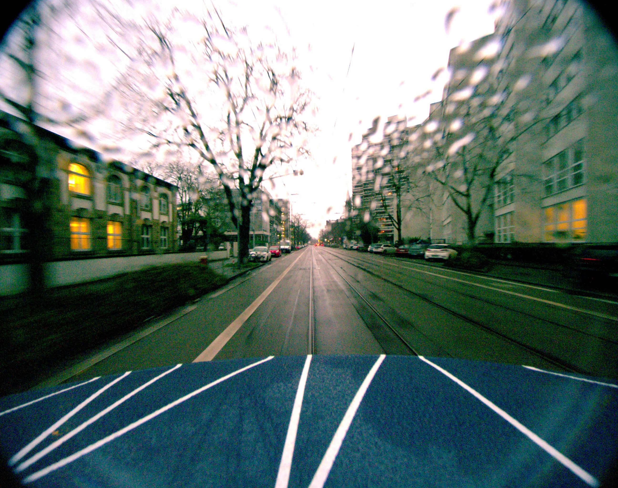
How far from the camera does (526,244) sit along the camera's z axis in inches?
738

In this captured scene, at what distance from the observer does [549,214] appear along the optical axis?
18.0 metres

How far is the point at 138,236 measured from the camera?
18686 millimetres

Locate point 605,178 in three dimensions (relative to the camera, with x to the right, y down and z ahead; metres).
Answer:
(17.65, -4.08, 12.98)

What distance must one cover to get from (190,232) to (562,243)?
36.7 m

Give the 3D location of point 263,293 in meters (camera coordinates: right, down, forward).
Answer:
(-1.68, 1.68, 7.76)

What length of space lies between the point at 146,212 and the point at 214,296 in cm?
1725

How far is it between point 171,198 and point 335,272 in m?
20.7

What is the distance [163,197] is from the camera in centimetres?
2253

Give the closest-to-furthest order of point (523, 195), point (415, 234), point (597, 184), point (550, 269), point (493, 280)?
point (493, 280)
point (550, 269)
point (597, 184)
point (523, 195)
point (415, 234)

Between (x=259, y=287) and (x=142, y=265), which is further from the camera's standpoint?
(x=142, y=265)

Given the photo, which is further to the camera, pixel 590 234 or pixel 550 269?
pixel 590 234

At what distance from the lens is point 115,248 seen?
54.8ft

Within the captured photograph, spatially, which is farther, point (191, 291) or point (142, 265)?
point (142, 265)

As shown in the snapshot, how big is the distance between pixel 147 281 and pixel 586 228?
23126mm

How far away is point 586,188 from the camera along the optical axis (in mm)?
13360

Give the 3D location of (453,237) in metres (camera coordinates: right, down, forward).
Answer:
(18.09, -1.17, 27.34)

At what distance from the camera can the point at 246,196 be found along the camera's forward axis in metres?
15.1

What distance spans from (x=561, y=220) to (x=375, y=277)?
62.8 feet

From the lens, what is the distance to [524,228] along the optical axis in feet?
61.5

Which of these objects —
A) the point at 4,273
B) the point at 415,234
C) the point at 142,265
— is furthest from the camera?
the point at 415,234

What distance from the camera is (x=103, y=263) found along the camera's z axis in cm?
926

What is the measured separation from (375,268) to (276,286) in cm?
791
